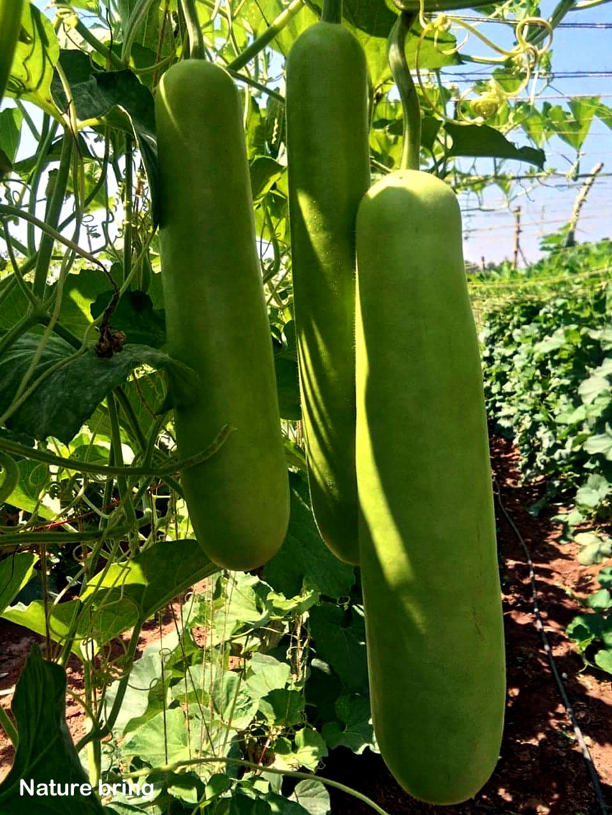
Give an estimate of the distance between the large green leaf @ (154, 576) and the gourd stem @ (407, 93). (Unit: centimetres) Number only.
50.2
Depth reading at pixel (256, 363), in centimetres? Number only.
71.8
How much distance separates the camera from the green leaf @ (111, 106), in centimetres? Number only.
73.1
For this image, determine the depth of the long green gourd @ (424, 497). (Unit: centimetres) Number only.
65.4
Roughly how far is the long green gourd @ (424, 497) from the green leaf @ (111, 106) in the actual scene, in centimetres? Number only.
34.3
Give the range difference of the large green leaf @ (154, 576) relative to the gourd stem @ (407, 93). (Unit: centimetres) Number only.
27.3
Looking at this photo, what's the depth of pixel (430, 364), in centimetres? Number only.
66.3
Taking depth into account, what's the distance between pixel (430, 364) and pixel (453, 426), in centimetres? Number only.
4.2
